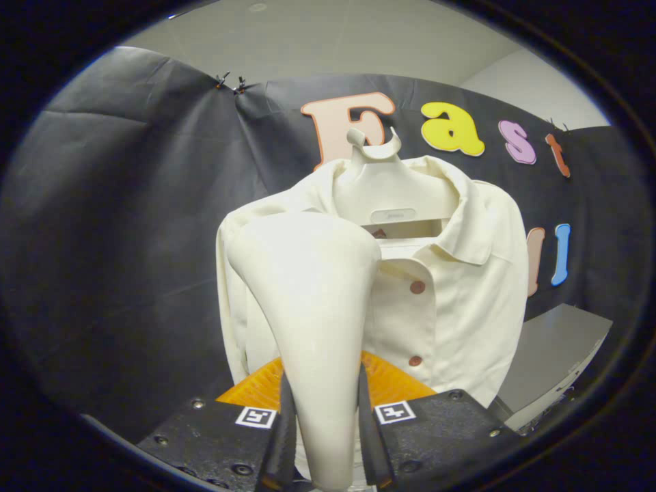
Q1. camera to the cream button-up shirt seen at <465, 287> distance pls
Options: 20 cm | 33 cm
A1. 20 cm

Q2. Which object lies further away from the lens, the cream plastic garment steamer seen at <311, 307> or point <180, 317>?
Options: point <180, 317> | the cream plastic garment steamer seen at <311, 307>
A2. point <180, 317>

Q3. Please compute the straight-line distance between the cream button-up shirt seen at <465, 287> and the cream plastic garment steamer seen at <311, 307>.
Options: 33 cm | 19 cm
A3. 19 cm

